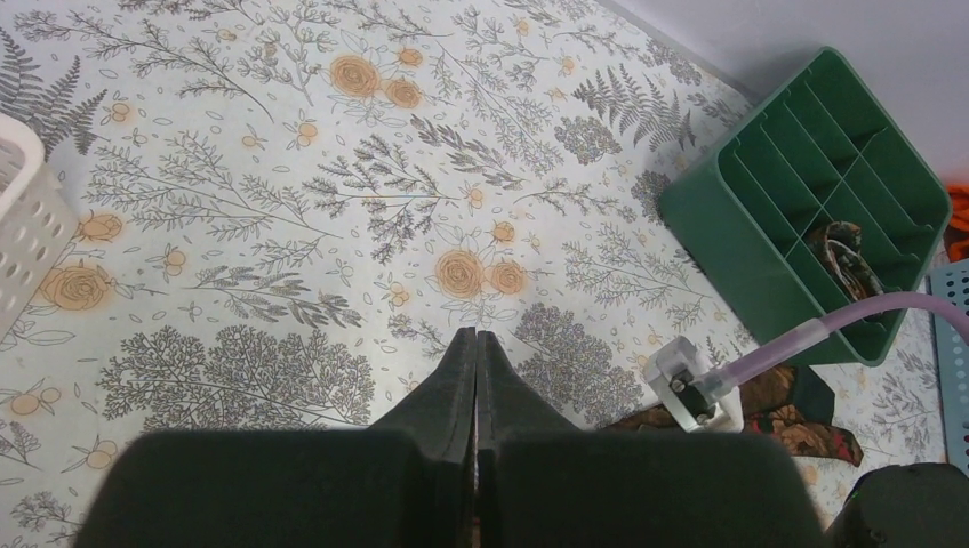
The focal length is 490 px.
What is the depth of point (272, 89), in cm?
36.4
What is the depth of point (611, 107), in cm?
50.0
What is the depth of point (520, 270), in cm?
40.4
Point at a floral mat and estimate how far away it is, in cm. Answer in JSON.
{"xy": [287, 228], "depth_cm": 34.0}
